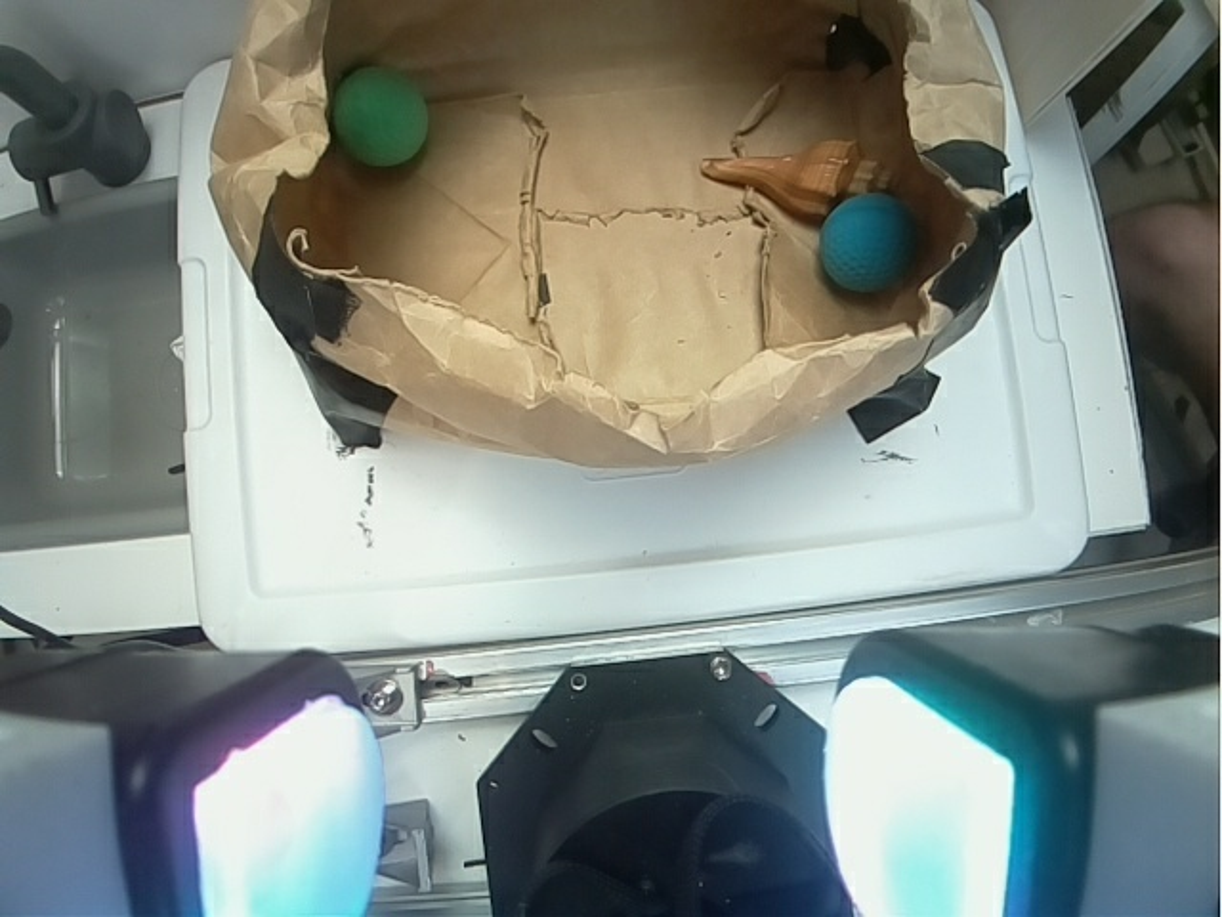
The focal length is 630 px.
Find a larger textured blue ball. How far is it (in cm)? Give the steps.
Location: (869, 241)
Opposite edges: (867, 193), (867, 293)
Apparent size = 293 - 193 = 100 px
True size: about 4.1 cm
Depth = focal length * true size / apparent size = 630 * 4.1 / 100 = 25.8 cm
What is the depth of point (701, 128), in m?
0.288
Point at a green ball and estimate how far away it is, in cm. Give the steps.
Location: (379, 115)
Opposite edges: (379, 67), (379, 167)
Apparent size = 167 - 67 = 100 px
True size: about 4.1 cm
Depth = focal length * true size / apparent size = 630 * 4.1 / 100 = 25.8 cm
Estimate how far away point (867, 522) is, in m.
0.275
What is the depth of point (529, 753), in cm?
25.0
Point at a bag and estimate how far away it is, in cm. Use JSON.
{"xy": [631, 409], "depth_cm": 15.4}
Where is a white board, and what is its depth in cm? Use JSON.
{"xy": [575, 537], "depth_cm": 27.8}
